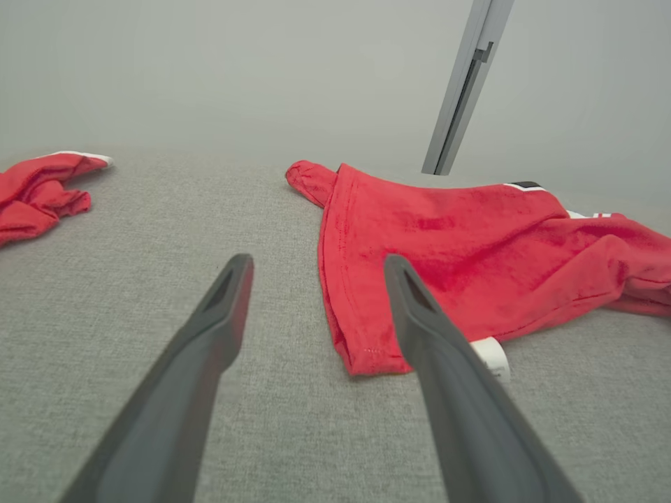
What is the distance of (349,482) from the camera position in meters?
0.153

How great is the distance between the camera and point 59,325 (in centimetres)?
18.9

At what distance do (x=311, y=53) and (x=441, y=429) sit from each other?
66.5 centimetres

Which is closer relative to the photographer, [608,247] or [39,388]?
[39,388]

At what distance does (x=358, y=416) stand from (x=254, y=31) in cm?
64.0

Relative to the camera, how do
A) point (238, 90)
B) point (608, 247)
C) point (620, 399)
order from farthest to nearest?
1. point (238, 90)
2. point (608, 247)
3. point (620, 399)

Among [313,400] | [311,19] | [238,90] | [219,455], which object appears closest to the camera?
[219,455]

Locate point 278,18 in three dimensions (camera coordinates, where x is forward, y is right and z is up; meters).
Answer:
(0.568, -0.098, 0.402)

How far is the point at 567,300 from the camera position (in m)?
0.220

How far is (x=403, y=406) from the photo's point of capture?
18.0cm

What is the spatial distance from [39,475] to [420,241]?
246 mm

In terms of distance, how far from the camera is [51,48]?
0.586m

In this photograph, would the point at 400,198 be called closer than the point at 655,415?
No

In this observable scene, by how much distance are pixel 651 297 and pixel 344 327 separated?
0.234 m

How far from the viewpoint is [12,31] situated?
56.6cm

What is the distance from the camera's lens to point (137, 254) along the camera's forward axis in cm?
24.1

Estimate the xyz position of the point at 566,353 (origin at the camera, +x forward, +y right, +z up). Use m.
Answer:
(0.218, 0.146, -0.065)

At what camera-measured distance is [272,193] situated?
33.7 centimetres

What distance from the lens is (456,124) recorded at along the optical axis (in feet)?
2.282

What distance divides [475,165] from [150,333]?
726 millimetres

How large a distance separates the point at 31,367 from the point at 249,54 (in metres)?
0.602

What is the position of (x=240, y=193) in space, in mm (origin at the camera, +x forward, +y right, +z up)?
(330, -93, 57)

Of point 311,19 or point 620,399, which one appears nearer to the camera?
point 620,399
